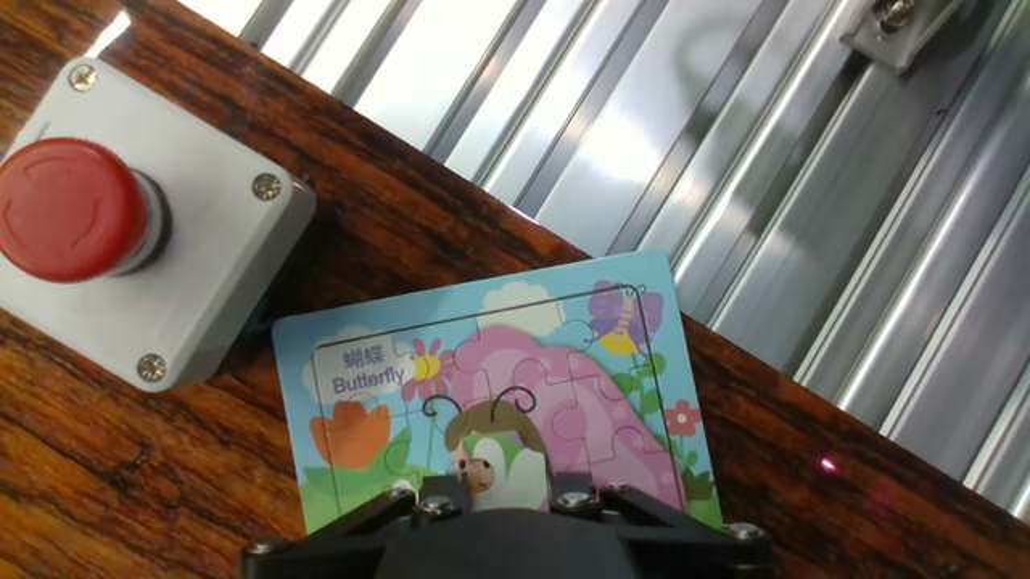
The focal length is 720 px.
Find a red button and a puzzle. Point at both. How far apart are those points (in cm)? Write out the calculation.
Red button: pixel (73, 209), depth ≈ 17.1 cm
Puzzle: pixel (506, 380), depth ≈ 26.6 cm
Gap across the image ≈ 11.3 cm
Depth gap = 26.6 − 17.1 = 9.5 cm
Straight-line distance = √(gap across the image² + depth gap²) = √(11.3² + 9.5²) = 14.8 cm
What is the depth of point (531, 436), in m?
0.27
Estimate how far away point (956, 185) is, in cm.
28.7
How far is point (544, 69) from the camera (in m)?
0.28
